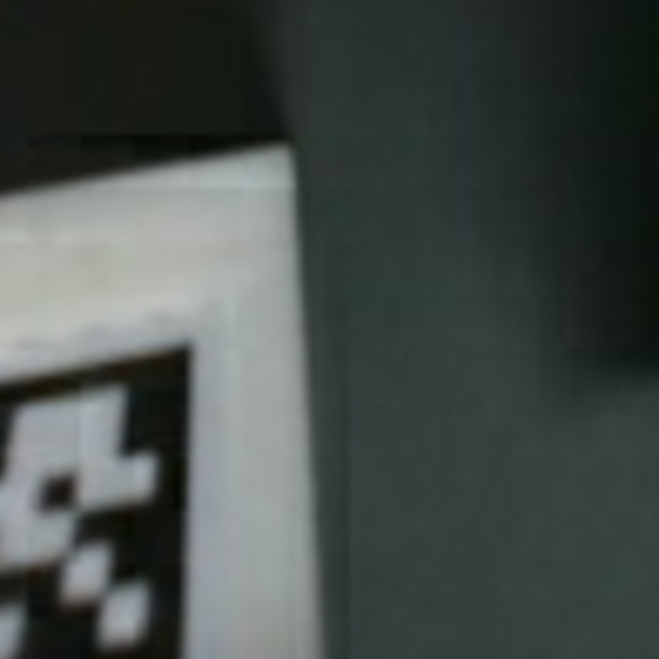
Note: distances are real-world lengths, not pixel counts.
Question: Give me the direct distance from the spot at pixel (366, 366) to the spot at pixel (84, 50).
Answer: Estimated: 30 mm.

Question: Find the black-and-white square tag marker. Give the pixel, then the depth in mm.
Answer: (50, 548), 84 mm

